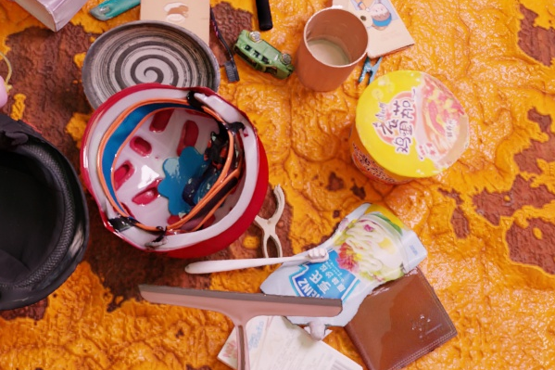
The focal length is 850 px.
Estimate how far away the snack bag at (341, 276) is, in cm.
105.4
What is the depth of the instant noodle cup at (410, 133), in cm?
108.9
